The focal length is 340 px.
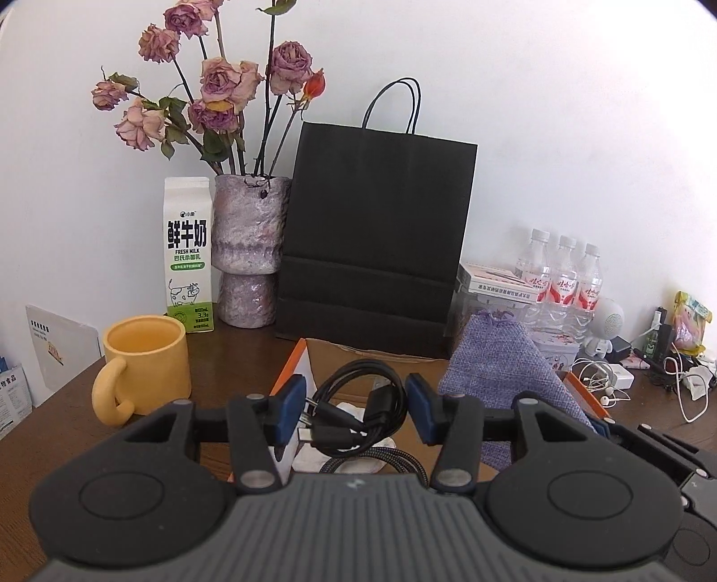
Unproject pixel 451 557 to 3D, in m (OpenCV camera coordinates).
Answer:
(0.014, 0.039, 0.038)

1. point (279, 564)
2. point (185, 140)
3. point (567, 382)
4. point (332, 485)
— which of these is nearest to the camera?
point (279, 564)

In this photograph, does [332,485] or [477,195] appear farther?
[477,195]

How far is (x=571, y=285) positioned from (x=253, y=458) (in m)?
0.613

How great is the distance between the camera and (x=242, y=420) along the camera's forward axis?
0.083 meters

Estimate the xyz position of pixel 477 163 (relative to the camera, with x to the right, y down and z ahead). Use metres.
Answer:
(0.210, -0.235, 0.519)

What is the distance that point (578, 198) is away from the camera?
1.689ft

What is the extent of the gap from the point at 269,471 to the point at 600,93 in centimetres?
78.1

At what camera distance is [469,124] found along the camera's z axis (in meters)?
0.499

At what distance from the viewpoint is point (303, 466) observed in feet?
0.858

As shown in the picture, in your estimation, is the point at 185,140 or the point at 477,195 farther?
the point at 477,195

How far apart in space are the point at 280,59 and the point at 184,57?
1.181 feet

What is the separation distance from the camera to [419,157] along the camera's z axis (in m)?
0.429

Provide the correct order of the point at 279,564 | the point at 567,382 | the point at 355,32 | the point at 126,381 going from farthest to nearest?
1. the point at 355,32
2. the point at 567,382
3. the point at 126,381
4. the point at 279,564

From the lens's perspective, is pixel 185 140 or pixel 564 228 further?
pixel 564 228

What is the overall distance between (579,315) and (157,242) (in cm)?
85.1

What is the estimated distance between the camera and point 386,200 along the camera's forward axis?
450mm

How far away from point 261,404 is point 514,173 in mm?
581

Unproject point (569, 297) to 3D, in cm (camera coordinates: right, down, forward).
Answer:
(38.8, -0.4, 52.1)

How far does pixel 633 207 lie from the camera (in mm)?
502

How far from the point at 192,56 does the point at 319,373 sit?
0.651 meters

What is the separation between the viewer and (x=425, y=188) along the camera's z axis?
437 millimetres

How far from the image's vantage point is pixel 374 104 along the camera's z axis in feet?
1.611
